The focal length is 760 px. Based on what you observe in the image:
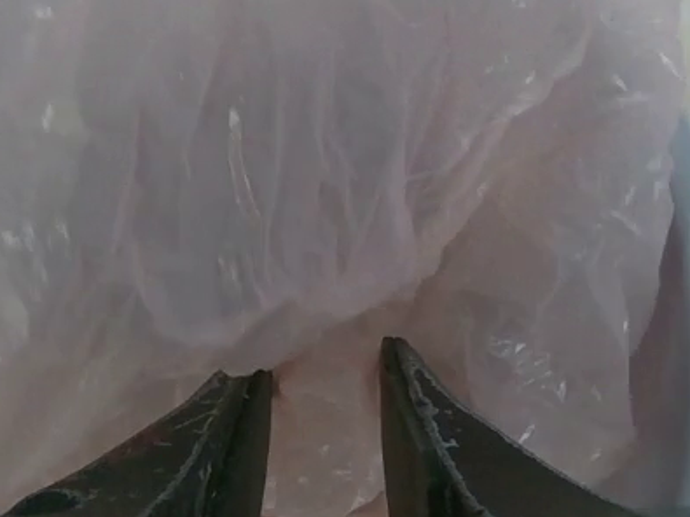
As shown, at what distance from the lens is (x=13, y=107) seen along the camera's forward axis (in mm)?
149

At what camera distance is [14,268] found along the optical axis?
147 mm

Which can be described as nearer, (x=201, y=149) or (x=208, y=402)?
(x=208, y=402)

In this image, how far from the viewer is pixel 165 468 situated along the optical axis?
0.084 metres

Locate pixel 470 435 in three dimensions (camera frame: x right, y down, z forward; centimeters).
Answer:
(1.6, 2.2, 9.6)

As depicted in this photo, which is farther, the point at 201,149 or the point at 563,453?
the point at 201,149

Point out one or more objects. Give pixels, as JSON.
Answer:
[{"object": "bag film", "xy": [128, 88]}]

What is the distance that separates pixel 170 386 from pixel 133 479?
58 millimetres

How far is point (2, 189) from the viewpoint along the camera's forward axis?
14.9cm

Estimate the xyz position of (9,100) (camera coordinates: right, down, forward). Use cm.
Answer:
(-6.7, -3.1, 14.9)

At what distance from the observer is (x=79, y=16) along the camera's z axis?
14.7 cm

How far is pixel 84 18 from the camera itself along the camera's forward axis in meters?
0.147

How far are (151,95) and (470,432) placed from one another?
0.088 metres

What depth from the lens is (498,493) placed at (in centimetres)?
7.7

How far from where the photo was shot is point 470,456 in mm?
89
